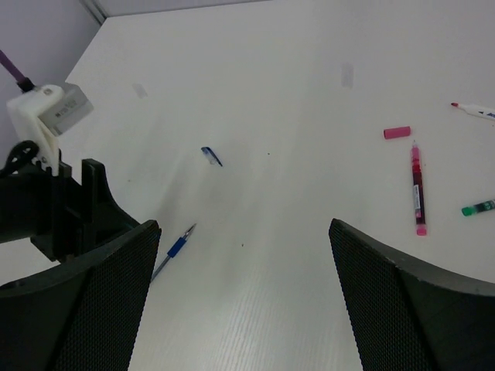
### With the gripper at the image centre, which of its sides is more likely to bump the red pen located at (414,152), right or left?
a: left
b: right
b: right

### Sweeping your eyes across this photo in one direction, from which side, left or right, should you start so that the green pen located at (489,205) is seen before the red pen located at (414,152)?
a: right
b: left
a: right

